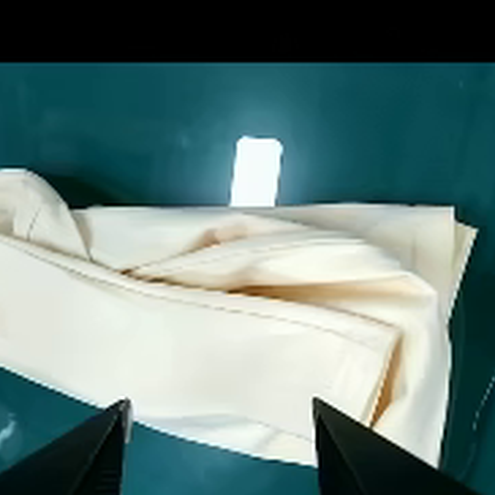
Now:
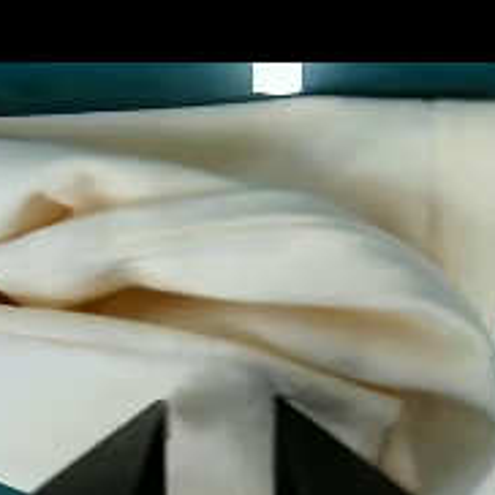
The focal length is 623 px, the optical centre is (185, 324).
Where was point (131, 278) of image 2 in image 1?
[258, 270]
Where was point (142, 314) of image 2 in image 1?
[258, 290]
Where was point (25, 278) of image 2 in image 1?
[196, 266]
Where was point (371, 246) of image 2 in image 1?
[383, 258]
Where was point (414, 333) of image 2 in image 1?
[404, 304]
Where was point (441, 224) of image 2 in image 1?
[416, 257]
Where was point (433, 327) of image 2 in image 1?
[413, 301]
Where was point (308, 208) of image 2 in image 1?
[352, 238]
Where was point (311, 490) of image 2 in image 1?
on the gripper
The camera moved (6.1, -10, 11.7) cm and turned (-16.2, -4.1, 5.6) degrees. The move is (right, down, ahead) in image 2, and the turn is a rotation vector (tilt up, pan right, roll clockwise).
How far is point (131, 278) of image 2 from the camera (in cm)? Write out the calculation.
In image 1: (258, 270)
Lens distortion: small
Corrected for the turn = (258, 270) rotated by (16.2, 4.1, -5.6) degrees = (295, 71)
Shift in y = 71 - 278 = -207 px
Pixels from centre = 71 - 324 = -253 px
Depth = (focal length * move down - pixels from centre * move ahead) / shift = (623 * (-10) - (-253) * 11.7) / (-207) = (-6230 - (-2960.1)) / (-207) = -3269.9 / (-207) = 15.8 cm
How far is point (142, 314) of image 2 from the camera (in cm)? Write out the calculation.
In image 1: (258, 290)
Lens distortion: small
Corrected for the turn = (258, 290) rotated by (16.2, 4.1, -5.6) degrees = (297, 94)
Shift in y = 94 - 314 = -220 px
Pixels from centre = 94 - 324 = -230 px
Depth = (focal length * move down - pixels from centre * move ahead) / shift = (623 * (-10) - (-230) * 11.7) / (-220) = (-6230 - (-2691)) / (-220) = -3539 / (-220) = 16.1 cm
